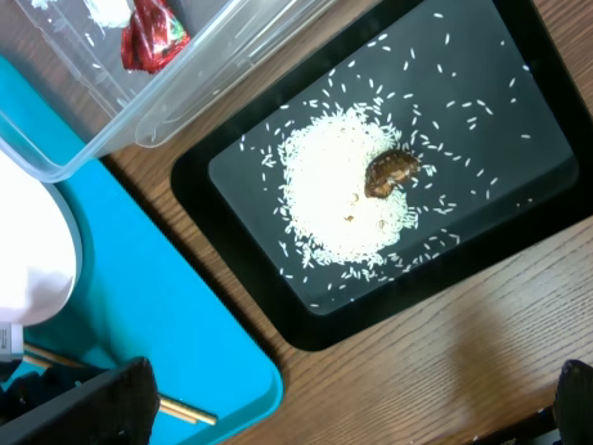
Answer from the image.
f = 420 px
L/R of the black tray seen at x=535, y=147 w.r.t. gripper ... right
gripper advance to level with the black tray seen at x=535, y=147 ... 225 mm
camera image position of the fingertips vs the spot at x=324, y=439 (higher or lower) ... higher
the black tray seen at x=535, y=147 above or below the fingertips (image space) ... above
